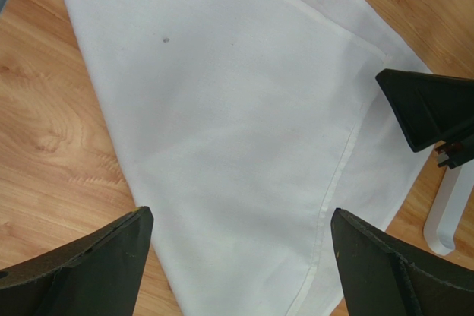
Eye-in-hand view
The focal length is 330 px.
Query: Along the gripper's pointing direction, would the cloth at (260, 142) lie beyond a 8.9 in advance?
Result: no
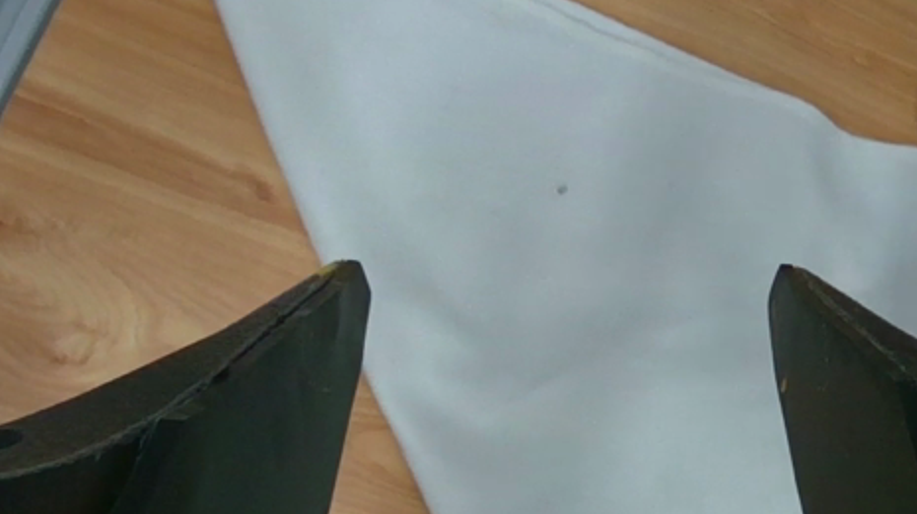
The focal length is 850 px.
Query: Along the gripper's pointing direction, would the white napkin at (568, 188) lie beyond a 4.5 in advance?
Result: yes
